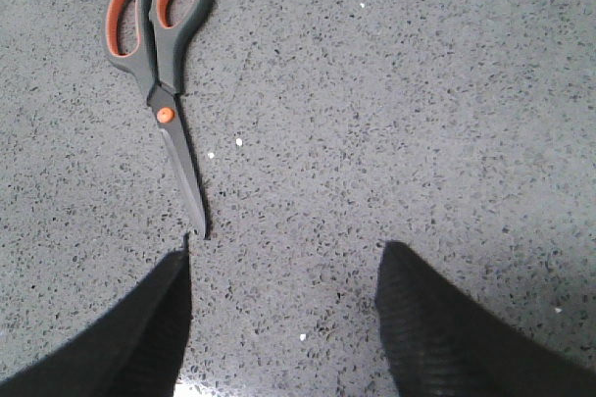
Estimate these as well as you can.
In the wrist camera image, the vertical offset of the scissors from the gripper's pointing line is 0.7 inches up.
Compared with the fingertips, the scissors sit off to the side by 3.2 inches left.
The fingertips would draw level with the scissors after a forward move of 8.4 inches.
